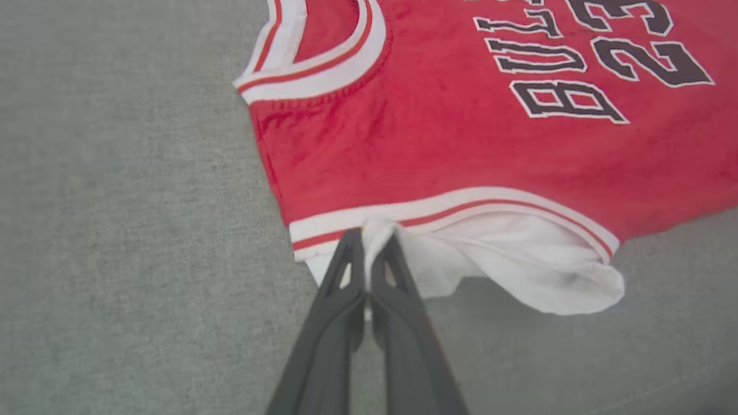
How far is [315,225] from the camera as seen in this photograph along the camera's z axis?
6.76 inches

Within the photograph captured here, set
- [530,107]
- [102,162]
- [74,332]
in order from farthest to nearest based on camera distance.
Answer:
[530,107] → [102,162] → [74,332]

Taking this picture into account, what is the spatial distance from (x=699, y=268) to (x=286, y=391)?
9.61 inches

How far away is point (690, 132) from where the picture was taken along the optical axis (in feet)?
0.745

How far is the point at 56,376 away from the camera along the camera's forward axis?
14.0 cm

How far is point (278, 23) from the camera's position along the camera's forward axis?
0.746ft

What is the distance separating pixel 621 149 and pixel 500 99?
0.078 metres

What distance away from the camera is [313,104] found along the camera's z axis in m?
0.201

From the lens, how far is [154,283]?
0.158m

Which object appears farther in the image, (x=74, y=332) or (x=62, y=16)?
(x=62, y=16)

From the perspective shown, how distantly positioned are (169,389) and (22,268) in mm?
82

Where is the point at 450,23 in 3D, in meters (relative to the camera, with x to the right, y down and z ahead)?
(0.055, -0.123, 0.244)

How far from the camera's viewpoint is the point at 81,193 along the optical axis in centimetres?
16.9

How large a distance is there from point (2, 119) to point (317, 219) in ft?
0.541

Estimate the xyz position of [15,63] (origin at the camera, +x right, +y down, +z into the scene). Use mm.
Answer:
(-191, -78, 198)

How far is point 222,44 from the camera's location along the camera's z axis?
0.217m

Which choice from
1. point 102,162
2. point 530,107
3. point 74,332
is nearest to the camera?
point 74,332

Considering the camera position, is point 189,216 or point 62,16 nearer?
point 189,216

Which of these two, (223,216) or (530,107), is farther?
(530,107)

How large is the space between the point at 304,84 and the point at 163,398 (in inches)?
6.26

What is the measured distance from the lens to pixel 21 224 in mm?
161

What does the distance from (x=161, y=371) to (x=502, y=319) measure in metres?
0.148

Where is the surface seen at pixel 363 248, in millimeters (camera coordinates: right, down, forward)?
(-1, 10, 95)
